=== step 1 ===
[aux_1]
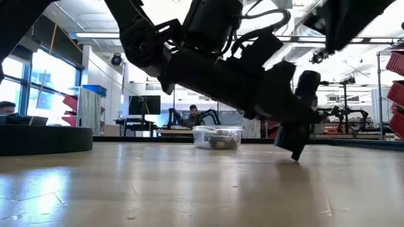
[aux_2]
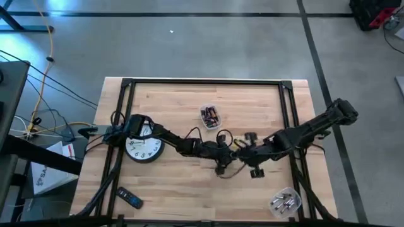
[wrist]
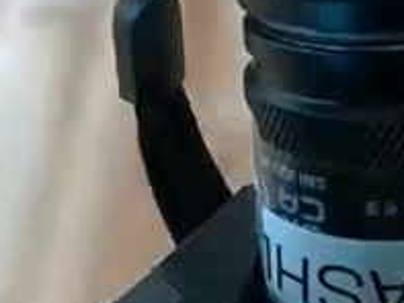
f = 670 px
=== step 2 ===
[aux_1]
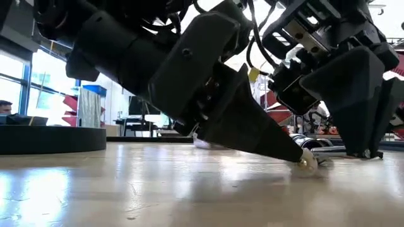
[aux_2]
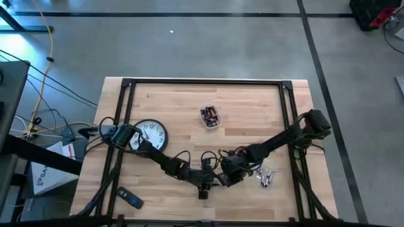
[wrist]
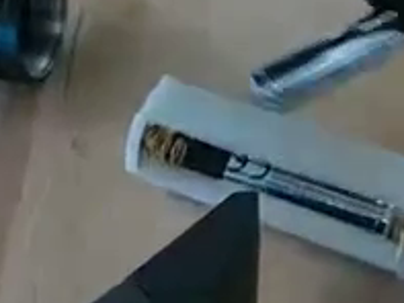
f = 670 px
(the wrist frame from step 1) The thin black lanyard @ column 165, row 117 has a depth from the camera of 10.1 centimetres.
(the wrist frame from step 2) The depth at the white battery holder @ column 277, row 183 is 11.1 centimetres.
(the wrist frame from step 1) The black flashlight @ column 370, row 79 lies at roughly 6.2 centimetres from the camera.
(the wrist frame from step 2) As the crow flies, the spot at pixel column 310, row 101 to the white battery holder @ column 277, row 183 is 3.6 centimetres.
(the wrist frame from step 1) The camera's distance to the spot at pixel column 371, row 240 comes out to 6.8 centimetres.
